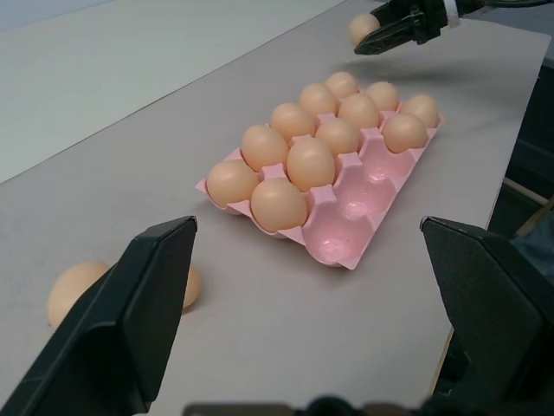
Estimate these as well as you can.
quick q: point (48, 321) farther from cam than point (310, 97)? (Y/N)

N.

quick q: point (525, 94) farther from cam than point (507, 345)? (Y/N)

Y.

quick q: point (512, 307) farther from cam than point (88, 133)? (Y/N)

N.

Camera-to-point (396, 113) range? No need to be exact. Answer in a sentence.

From the look of it, point (396, 113) is 13 in from the camera.

